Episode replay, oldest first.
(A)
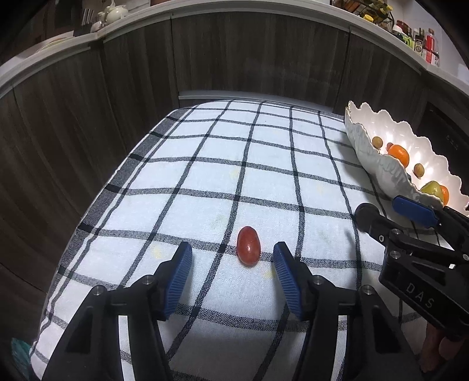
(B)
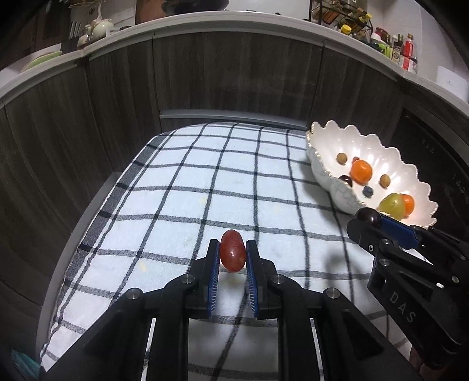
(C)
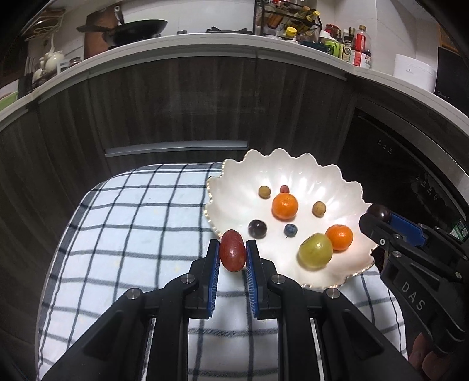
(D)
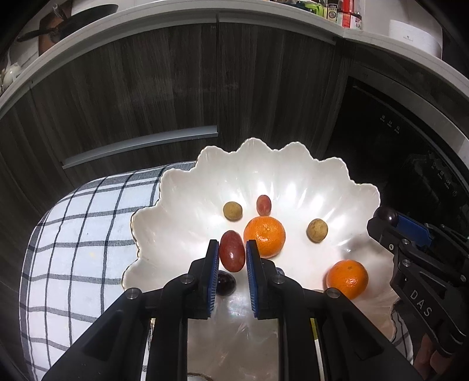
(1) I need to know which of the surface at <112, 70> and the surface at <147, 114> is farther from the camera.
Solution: The surface at <147, 114>.
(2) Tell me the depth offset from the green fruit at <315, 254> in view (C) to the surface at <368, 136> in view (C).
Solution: 10.4 in.
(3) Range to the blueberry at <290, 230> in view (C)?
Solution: 10.5 in.
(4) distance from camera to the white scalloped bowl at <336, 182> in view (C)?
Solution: 12.5 in.
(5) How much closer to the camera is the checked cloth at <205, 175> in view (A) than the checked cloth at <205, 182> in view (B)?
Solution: 2.7 in.
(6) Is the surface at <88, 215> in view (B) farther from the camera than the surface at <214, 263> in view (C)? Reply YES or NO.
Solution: YES.
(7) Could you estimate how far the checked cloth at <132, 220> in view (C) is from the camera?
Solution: 11.1 in.
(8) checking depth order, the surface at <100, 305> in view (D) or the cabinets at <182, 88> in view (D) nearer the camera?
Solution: The surface at <100, 305> in view (D).
